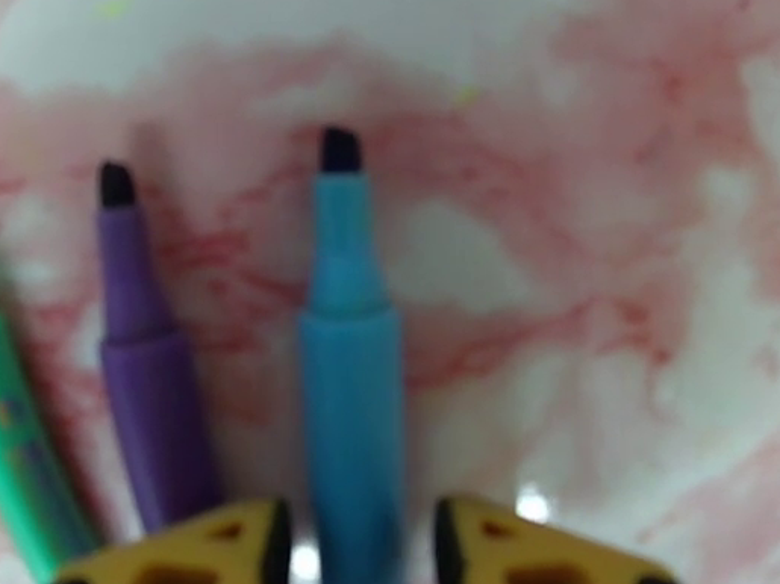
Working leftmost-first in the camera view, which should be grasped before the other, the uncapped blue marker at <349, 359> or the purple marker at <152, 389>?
the purple marker
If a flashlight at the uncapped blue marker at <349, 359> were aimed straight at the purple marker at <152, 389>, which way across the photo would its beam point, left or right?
left
